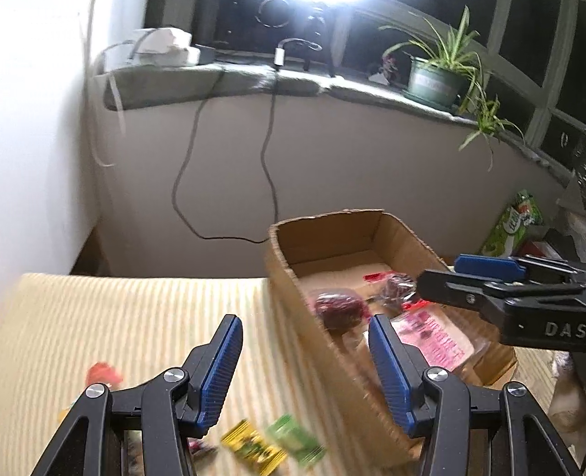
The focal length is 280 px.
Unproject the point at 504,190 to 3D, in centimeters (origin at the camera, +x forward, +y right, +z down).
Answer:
(69.5, 66.0, -15.7)

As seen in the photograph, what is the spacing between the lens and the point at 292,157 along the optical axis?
1.787 ft

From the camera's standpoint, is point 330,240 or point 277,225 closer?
point 277,225

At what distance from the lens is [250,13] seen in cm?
91.9

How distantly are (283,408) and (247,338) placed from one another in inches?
2.97

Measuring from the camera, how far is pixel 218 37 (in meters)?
0.97

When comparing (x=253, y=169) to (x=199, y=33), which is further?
(x=199, y=33)

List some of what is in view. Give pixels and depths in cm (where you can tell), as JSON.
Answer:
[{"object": "potted plant", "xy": [438, 76], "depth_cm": 51.6}, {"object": "green packet", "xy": [516, 222], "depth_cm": 70.0}, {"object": "striped cushion", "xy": [127, 309], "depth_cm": 24.4}, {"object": "white wall", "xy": [13, 149]}]

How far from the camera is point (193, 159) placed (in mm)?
500

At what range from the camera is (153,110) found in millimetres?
432

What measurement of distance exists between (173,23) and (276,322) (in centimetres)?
119.8

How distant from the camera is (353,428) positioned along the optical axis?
0.19 m

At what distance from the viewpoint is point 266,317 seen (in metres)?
0.27

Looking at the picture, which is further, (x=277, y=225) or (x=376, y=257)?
(x=376, y=257)

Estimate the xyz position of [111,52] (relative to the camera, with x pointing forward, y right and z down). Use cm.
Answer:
(38.1, -36.2, -36.7)

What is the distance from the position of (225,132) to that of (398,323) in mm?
428

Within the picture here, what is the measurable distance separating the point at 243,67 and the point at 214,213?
0.30 metres

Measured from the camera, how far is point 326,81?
1.538ft
